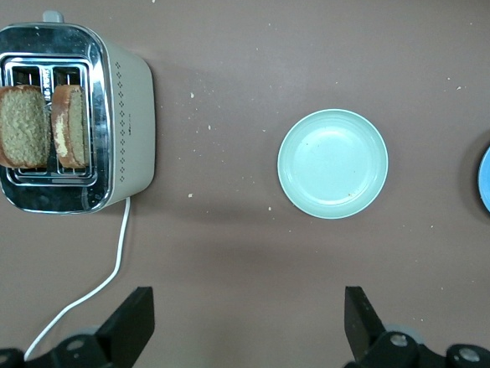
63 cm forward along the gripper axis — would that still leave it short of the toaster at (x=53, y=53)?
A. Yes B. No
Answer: B
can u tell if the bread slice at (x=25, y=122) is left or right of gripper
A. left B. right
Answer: A
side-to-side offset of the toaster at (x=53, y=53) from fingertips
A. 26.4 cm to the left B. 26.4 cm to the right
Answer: A
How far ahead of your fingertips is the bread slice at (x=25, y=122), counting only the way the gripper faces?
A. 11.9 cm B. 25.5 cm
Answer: B
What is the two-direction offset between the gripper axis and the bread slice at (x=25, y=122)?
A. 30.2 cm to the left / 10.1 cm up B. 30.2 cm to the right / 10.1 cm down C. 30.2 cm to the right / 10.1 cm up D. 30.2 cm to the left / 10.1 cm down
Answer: A
